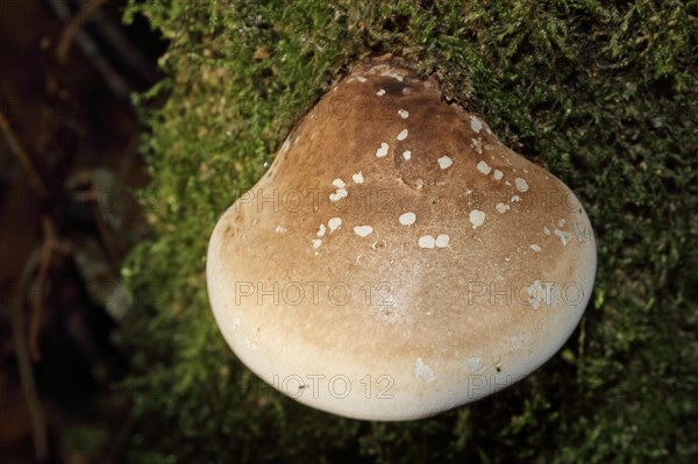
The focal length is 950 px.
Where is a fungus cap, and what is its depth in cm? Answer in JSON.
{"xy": [399, 256], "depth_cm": 24.8}
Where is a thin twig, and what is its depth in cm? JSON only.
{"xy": [41, 285], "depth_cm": 42.5}
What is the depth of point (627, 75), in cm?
28.5
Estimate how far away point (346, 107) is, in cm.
26.8
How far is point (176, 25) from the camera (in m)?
0.315
